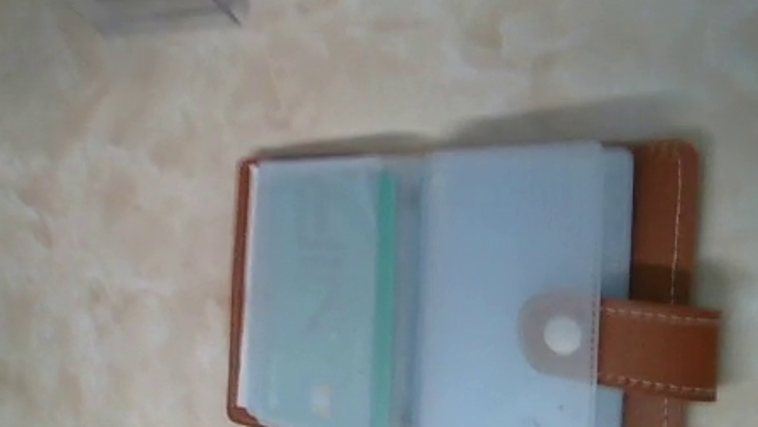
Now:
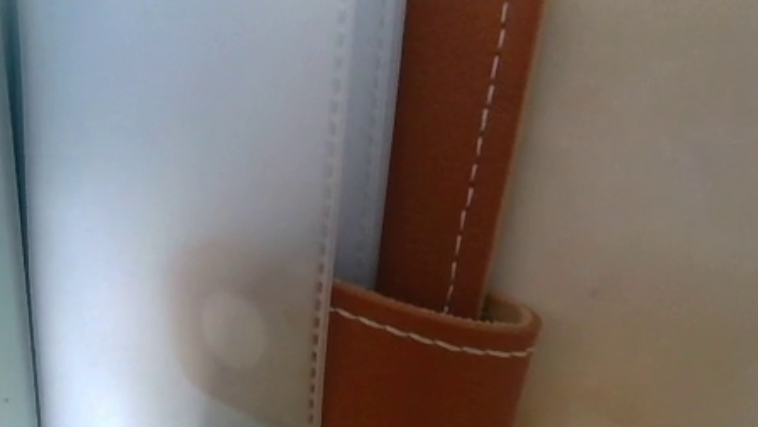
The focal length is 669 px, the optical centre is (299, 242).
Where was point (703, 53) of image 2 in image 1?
out of view
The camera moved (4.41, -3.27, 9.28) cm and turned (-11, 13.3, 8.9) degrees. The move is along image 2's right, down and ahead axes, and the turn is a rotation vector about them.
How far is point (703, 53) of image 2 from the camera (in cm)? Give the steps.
Match in image 1: out of view, so can't triangulate
Depth ≈ 6.8 cm
